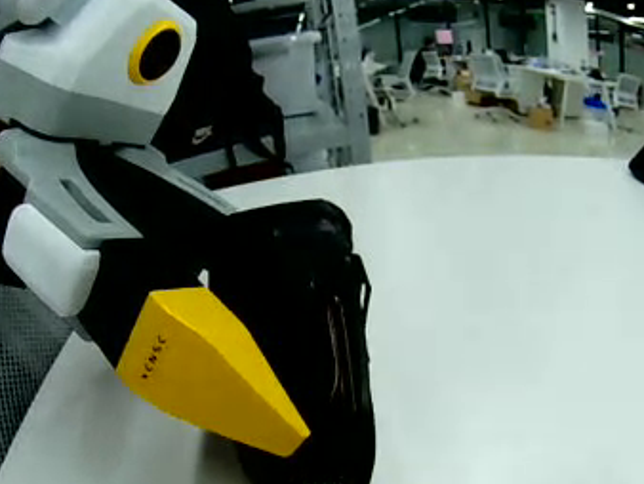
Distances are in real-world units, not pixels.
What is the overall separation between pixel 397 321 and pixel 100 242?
6.08 inches

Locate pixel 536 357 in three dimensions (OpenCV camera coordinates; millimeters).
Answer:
(104, 52, 170)

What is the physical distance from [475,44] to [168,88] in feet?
19.815

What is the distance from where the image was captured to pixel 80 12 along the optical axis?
0.102 meters

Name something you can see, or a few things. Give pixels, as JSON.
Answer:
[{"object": "case", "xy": [317, 309]}]

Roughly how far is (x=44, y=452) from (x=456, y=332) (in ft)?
0.715

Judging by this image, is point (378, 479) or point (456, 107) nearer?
point (378, 479)

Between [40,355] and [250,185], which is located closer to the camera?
[40,355]

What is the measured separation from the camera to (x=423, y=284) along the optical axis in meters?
0.234

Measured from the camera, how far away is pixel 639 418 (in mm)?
125

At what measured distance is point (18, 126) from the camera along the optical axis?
0.107m

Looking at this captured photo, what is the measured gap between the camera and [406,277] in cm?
24.3

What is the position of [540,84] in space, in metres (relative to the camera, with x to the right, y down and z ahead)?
(2.138, -1.653, 3.402)

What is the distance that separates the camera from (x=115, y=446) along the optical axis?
0.147 meters

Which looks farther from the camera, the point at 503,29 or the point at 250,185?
the point at 503,29

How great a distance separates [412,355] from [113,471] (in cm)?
14.8

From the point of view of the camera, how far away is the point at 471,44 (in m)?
5.004

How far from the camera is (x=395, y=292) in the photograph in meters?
0.230
